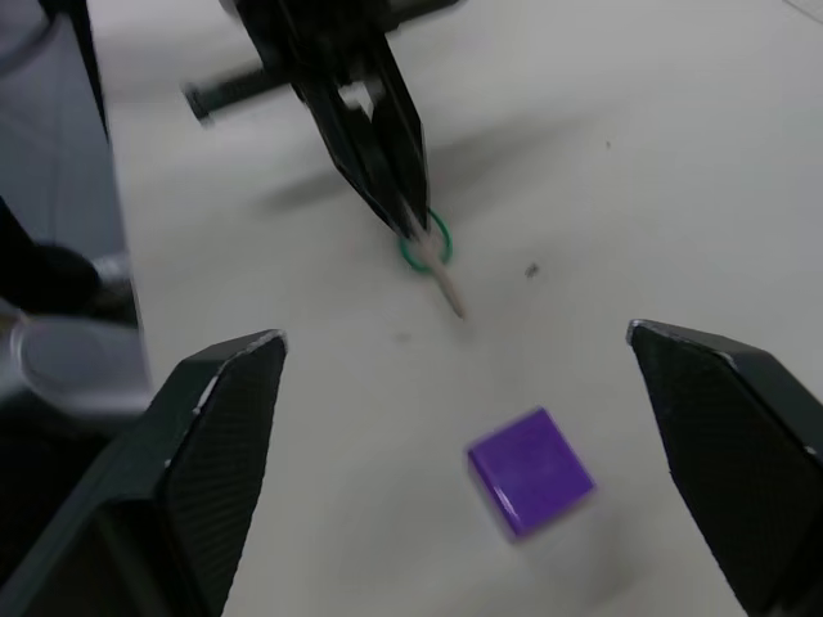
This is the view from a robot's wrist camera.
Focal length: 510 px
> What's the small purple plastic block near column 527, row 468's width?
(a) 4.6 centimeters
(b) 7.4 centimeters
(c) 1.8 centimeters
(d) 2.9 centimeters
d
